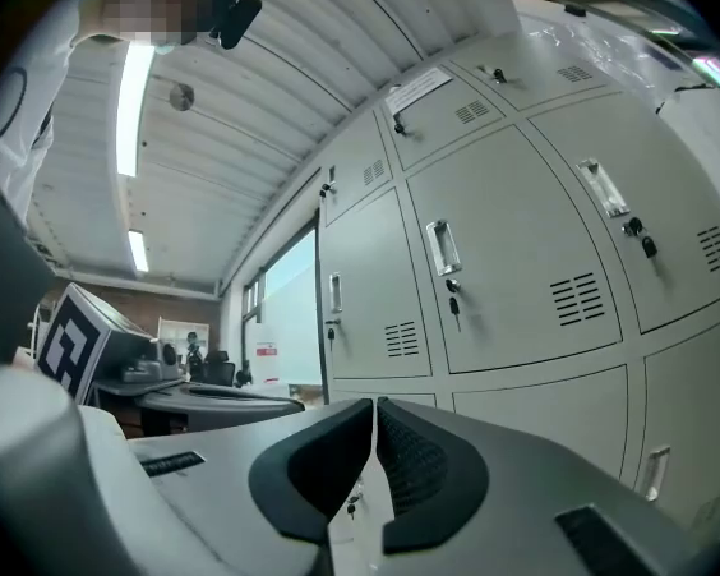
The camera sees pixel (x=197, y=302) at a depth of 3.511 m.
In the real scene, the handle at (x=441, y=248) and pixel (x=224, y=319) are separated by 4.339 m, point to point.
The handle at (x=441, y=248) has a depth from the camera of 0.322 m.
The distance from pixel (x=434, y=229) to pixel (x=435, y=335) is 0.193 m.
The real-world distance between pixel (x=241, y=314) and pixel (x=435, y=252) is approximately 3.955 m.
In this image, the depth of pixel (x=224, y=319) is roughly 3.471 m.
The range from the camera to pixel (x=241, y=314) is 3.410 m.
Pixel (x=434, y=229) has a depth from the camera of 0.337 m.
